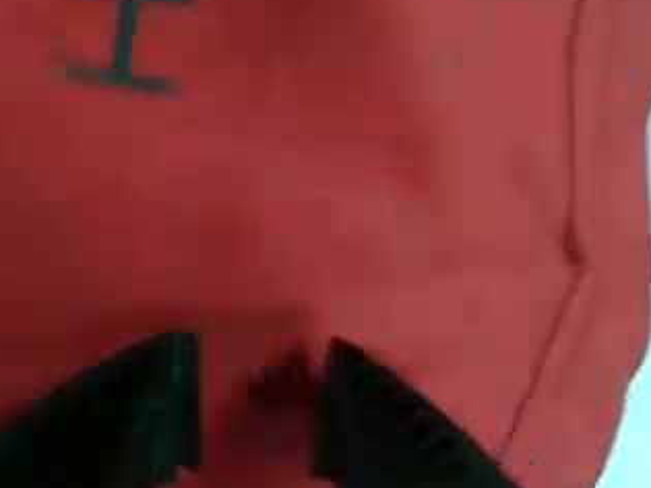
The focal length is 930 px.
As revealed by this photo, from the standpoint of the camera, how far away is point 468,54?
17.3 centimetres

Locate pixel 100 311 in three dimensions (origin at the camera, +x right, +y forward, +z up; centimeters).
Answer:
(-3.6, 14.8, -1.1)

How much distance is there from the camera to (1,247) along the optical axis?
0.141m

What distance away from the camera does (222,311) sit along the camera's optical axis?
155 millimetres

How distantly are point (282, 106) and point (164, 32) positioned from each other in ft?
0.077

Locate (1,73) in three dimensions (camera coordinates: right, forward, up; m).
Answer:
(-0.050, 0.141, 0.026)

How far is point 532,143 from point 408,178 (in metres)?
0.028

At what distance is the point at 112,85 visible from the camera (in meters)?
0.148

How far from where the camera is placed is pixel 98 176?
147mm

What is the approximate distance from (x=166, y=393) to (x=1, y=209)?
0.042 meters

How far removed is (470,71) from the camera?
0.567 ft

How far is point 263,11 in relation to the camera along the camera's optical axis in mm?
159

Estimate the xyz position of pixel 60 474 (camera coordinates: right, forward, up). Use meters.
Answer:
(-0.029, 0.101, -0.025)

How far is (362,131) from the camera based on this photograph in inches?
6.50

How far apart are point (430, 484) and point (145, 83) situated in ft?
0.265

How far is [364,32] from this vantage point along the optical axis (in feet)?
0.533
